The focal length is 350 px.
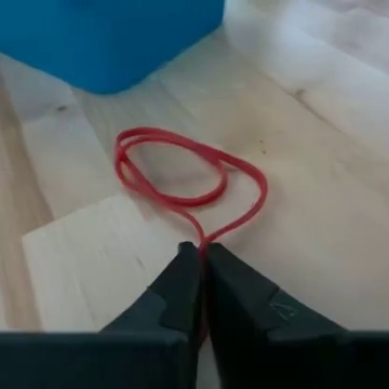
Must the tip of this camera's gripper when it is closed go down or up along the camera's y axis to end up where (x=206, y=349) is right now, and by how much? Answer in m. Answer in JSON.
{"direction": "down", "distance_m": 0.021}

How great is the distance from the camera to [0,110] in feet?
0.569

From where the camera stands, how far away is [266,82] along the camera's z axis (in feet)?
0.538

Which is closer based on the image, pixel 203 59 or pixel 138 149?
pixel 138 149

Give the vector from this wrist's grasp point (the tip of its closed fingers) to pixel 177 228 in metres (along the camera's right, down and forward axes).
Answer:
(-0.008, -0.009, 0.006)

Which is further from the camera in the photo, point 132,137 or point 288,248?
point 132,137

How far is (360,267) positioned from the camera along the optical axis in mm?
102

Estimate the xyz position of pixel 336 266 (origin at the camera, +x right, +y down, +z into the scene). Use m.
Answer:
(0.040, 0.021, 0.103)

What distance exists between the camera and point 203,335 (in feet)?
0.304

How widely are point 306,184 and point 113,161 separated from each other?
0.240ft

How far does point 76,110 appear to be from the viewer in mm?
166

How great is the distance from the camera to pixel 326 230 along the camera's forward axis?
4.34 inches

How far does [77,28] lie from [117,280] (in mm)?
113

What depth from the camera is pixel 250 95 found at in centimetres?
15.9

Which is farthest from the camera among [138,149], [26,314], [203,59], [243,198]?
[203,59]

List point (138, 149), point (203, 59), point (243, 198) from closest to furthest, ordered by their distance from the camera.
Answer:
point (243, 198) < point (138, 149) < point (203, 59)

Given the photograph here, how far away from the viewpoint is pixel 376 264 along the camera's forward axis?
10.1 cm

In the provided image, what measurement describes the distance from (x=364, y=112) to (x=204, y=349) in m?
0.111

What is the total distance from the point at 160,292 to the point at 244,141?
8.3 centimetres

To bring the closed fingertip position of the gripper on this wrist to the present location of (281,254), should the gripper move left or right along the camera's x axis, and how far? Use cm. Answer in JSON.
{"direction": "right", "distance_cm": 2.3}

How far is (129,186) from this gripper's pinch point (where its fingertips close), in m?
0.041

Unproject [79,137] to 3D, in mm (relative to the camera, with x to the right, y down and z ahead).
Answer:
(-51, -25, 152)

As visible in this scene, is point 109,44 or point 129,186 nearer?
point 129,186

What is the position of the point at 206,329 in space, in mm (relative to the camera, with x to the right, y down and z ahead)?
(3, 36, 95)

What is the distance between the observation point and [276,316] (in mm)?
64

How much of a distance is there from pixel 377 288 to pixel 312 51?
0.412 ft

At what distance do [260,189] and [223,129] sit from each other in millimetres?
35
